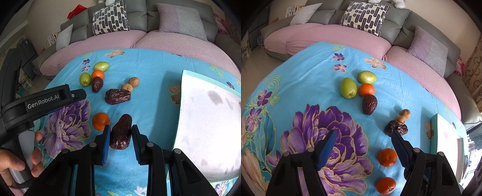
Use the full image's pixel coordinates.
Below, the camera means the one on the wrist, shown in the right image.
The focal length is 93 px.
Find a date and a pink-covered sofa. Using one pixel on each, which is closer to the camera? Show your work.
Date: at (369, 104), depth ~ 18.7 cm
Pink-covered sofa: at (334, 36), depth ~ 41.1 cm
Depths: 18.7 < 41.1
Answer: date
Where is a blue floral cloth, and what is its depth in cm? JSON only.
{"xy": [304, 78], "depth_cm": 19.6}
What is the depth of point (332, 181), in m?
0.109
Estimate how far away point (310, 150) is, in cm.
7.1
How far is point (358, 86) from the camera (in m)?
0.236
